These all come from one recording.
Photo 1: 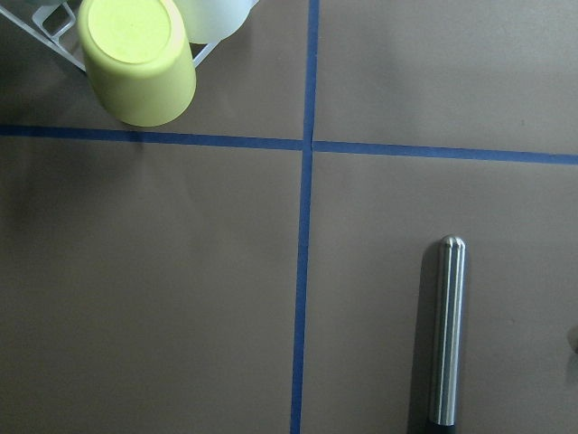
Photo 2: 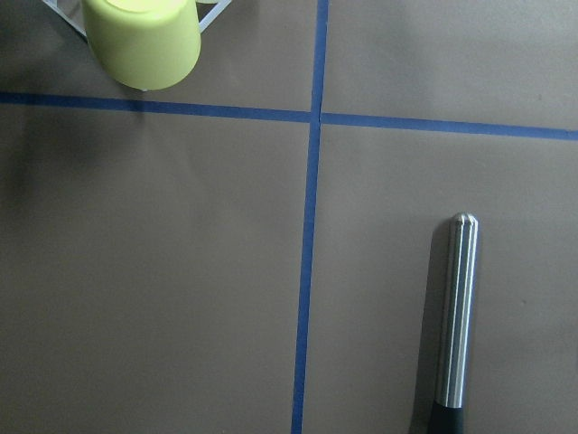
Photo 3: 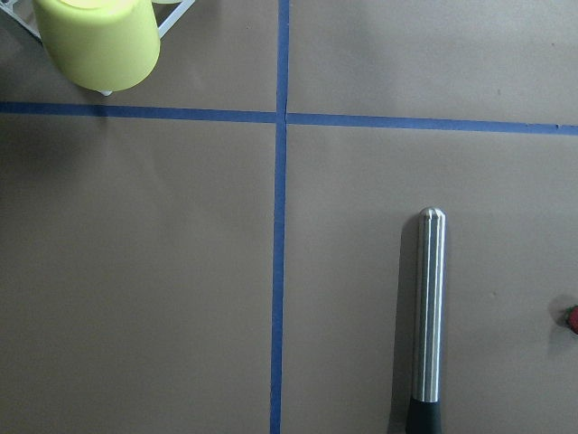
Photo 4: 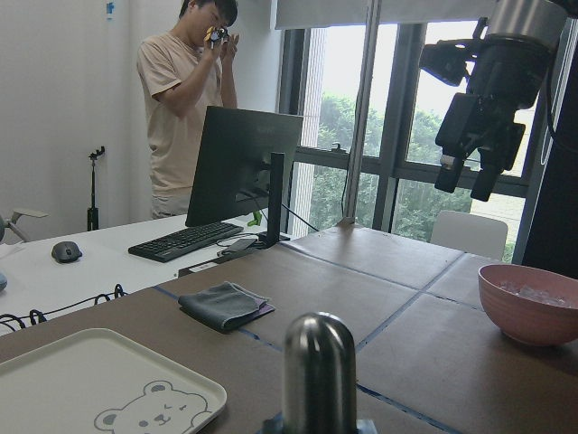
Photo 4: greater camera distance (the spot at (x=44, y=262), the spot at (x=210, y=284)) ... spot at (x=44, y=262)
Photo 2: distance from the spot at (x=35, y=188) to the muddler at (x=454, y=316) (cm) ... 38.7
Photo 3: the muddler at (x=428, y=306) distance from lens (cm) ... 37.7
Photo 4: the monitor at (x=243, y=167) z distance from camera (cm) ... 122.3
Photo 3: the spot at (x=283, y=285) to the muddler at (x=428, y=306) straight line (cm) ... 13.2
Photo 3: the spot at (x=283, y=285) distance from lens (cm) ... 38.0
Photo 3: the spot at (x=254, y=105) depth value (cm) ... 37.5
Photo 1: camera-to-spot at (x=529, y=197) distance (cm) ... 40.1
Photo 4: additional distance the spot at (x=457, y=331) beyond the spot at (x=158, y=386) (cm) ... 22.3
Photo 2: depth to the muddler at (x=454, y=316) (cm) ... 37.4
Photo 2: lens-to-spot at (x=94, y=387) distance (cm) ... 37.9
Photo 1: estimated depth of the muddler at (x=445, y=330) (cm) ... 38.6
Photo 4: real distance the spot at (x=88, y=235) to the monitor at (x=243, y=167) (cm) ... 60.2
